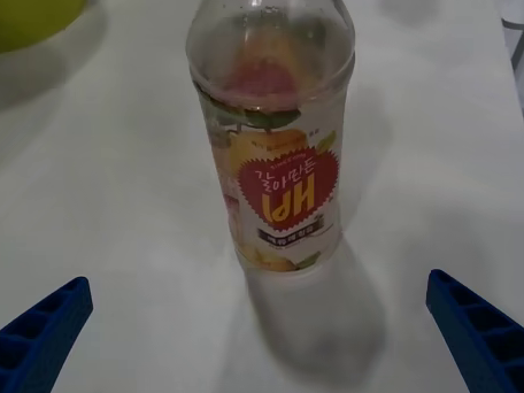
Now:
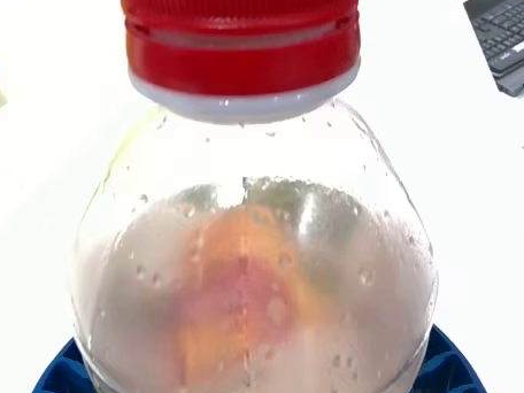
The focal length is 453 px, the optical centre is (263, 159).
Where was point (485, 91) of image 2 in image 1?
out of view
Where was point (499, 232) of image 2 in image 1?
[466, 62]
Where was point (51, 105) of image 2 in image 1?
[127, 0]
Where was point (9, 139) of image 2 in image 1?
[102, 25]
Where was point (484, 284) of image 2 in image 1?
[448, 93]
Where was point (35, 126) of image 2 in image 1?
[118, 16]
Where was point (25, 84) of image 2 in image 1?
out of view
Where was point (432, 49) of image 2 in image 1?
out of view
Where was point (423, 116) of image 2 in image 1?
out of view
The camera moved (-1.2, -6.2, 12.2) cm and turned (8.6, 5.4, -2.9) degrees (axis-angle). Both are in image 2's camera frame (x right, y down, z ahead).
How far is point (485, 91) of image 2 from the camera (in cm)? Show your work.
In image 1: out of view, so can't triangulate
Depth by eye: about 40.8 cm
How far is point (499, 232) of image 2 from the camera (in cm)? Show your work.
In image 1: (466, 62)
Lens distortion: small
Corrected for the turn = (466, 62) rotated by (-8.6, -5.4, 2.9) degrees = (416, 142)
Parallax in y = 142 - 232 = -90 px
Pixels from centre = 142 - 159 = -17 px
Depth = (focal length * move down - pixels from centre * move ahead) / parallax = (453 * (-6.2) - (-17) * 12.2) / (-90) = (-2808.6 - (-207.4)) / (-90) = -2601.2 / (-90) = 28.9 cm
